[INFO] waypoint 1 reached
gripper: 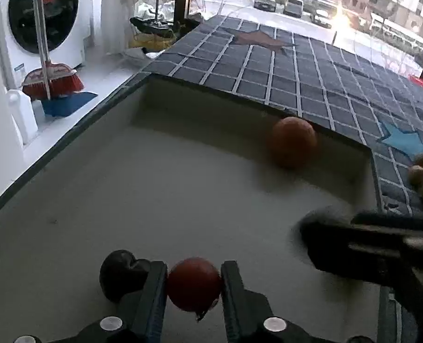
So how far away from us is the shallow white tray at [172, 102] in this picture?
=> It's roughly 250 mm from the lens.
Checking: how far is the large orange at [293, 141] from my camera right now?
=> 211 mm, roughly.
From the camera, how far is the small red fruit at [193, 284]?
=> Estimated at 107 mm.
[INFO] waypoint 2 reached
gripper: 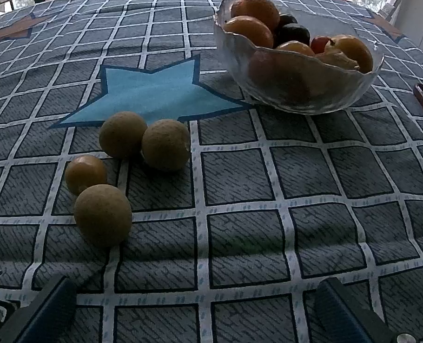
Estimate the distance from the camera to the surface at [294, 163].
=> About 159 mm from the camera.
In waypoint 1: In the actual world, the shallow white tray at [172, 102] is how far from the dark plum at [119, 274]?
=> Around 170 mm, point to point.
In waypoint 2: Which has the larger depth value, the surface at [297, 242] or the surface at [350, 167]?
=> the surface at [350, 167]
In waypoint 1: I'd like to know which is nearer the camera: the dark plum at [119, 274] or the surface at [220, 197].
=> That's the dark plum at [119, 274].
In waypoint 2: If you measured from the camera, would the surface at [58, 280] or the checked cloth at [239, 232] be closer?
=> The surface at [58, 280] is closest.
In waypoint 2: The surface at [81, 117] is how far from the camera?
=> Roughly 178 mm.
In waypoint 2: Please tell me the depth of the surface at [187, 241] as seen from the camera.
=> Depth: 124 mm.
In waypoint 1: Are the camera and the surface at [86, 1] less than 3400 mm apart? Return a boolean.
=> true
